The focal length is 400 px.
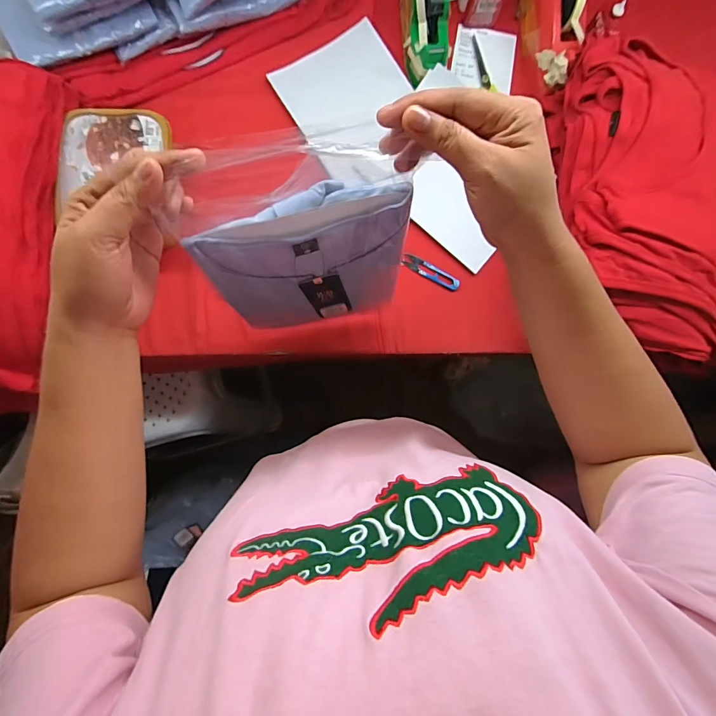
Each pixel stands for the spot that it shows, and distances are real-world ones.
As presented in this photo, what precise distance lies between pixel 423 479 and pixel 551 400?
163mm

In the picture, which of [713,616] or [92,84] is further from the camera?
[92,84]

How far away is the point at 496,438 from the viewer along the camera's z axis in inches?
57.01

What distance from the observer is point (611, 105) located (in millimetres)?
573

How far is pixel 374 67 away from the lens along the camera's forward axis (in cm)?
68.1

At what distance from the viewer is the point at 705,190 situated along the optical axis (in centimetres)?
55.3

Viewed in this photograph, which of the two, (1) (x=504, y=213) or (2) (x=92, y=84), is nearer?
(1) (x=504, y=213)

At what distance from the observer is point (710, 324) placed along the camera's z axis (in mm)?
572

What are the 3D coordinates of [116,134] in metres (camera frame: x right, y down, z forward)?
(-0.363, -0.335, 0.602)

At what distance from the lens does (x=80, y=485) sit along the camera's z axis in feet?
0.98

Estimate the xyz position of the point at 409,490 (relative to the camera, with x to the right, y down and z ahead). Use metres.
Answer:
(0.038, 0.098, 0.296)

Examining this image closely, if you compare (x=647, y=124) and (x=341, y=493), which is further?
(x=647, y=124)

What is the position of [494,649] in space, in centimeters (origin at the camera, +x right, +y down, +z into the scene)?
(6.4, 13.8, 18.9)

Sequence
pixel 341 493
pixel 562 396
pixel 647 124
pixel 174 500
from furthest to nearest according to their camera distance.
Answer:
pixel 174 500, pixel 647 124, pixel 562 396, pixel 341 493

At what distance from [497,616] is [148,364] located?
0.81 metres

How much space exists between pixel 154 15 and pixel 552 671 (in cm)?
90.3

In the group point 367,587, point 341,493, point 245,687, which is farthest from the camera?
point 341,493

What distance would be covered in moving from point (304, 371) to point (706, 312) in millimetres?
1119

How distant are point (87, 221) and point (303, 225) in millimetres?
169

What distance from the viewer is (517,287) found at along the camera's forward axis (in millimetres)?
337

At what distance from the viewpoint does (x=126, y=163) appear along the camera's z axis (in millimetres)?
260

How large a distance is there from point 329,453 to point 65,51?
0.72 meters

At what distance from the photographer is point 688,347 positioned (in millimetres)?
585
